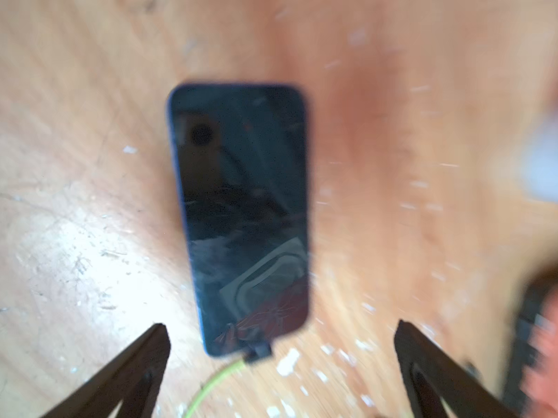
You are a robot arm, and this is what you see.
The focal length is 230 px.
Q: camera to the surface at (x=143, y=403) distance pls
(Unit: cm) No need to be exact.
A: 8 cm
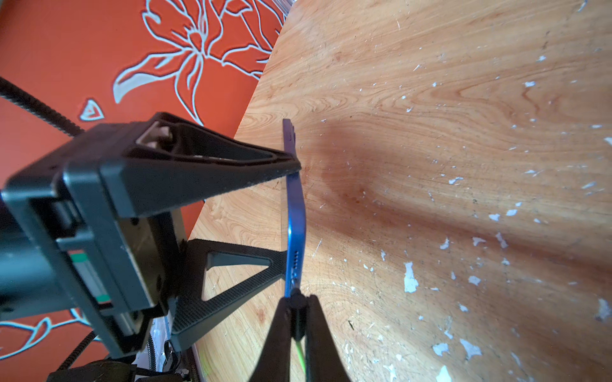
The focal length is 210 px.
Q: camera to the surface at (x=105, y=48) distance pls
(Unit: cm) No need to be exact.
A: 42 cm
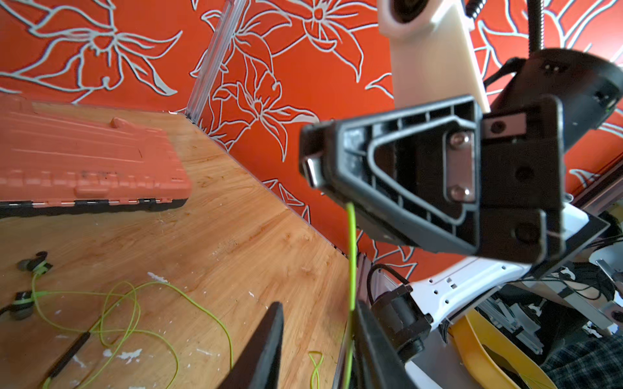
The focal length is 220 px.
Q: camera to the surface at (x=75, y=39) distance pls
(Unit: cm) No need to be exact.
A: 42 cm
